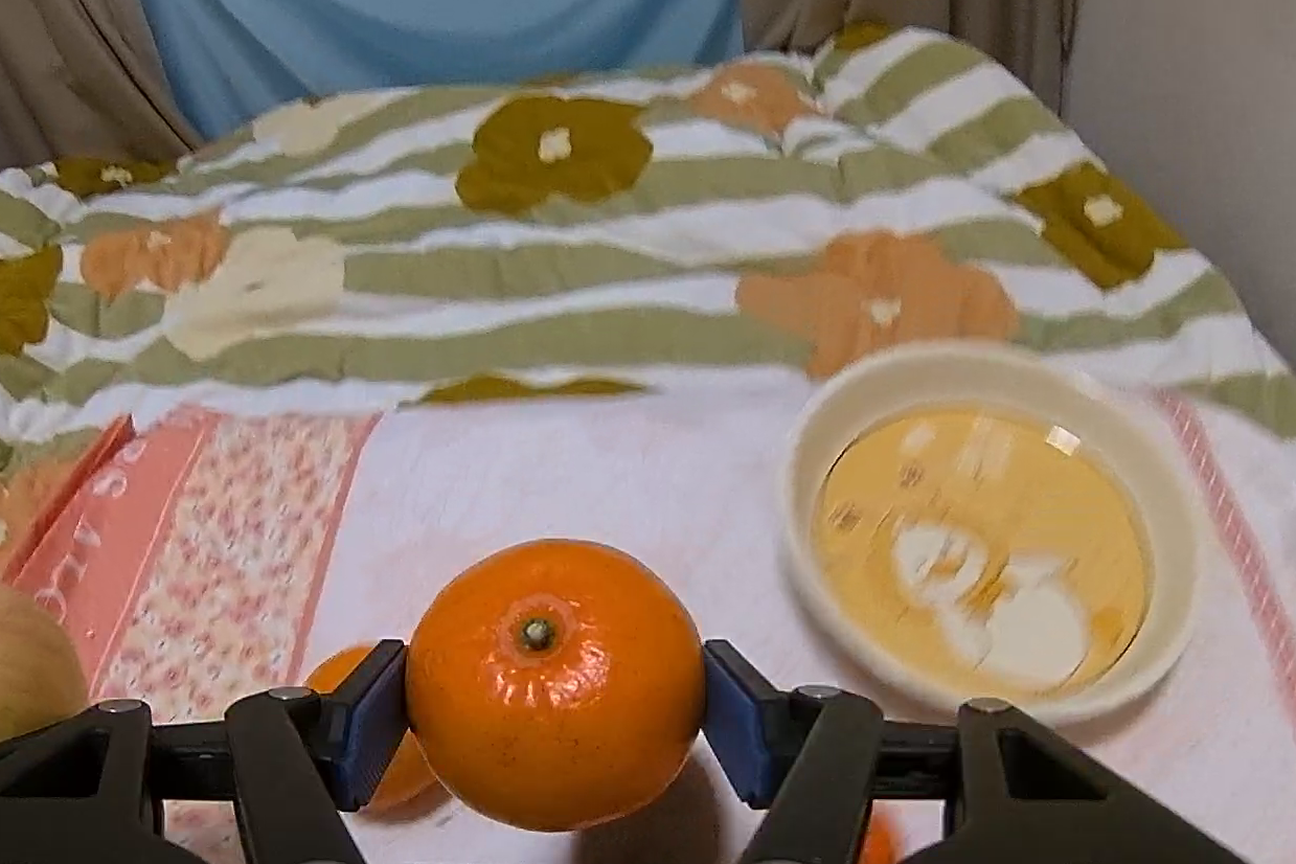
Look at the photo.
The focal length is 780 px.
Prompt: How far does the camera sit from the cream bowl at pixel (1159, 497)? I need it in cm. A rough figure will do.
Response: The depth is 28 cm.

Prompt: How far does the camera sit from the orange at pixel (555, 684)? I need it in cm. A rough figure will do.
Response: The depth is 12 cm.

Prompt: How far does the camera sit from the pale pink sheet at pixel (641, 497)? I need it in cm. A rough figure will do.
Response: The depth is 36 cm.

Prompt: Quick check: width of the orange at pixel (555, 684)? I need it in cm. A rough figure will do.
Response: Close to 5 cm.

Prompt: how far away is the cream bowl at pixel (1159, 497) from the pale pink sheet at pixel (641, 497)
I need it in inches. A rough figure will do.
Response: Best guess: 10 in.

